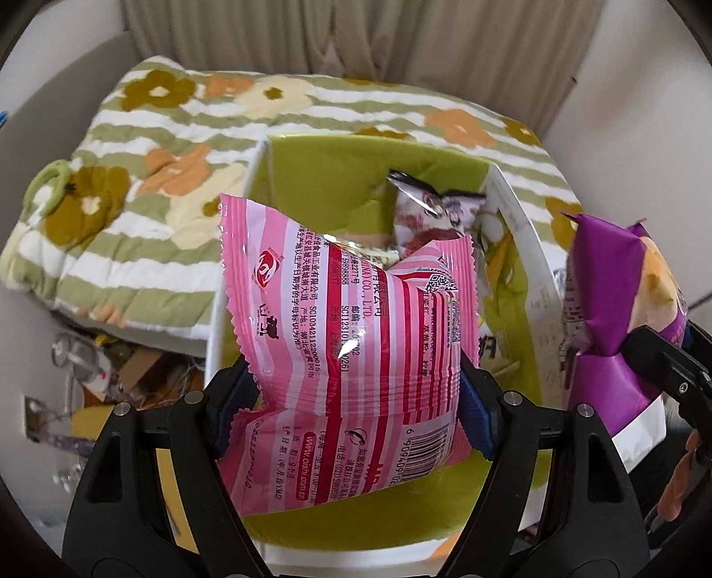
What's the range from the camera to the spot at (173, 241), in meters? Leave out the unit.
0.484
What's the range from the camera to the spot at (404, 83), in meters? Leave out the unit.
1.040
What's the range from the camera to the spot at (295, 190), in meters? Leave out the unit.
0.269
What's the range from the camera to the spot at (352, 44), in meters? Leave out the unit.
0.836
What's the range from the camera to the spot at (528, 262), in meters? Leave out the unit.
0.223
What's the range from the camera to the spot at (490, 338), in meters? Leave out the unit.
0.261
